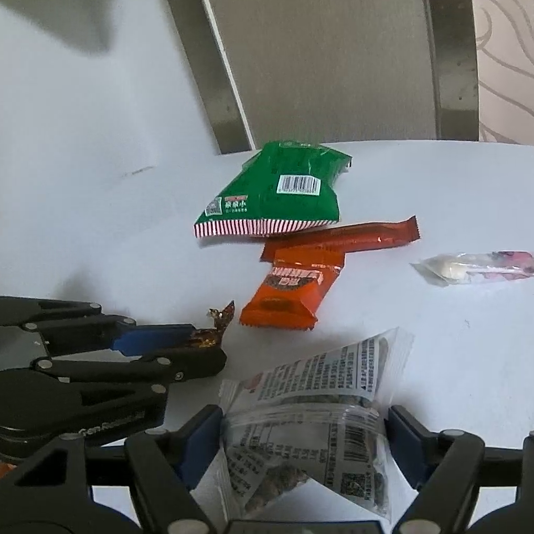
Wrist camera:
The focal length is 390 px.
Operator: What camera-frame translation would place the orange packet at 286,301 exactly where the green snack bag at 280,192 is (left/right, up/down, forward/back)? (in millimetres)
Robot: 6 millimetres left, 82 millimetres up, 35 millimetres forward
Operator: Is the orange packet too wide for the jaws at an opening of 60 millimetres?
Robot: no
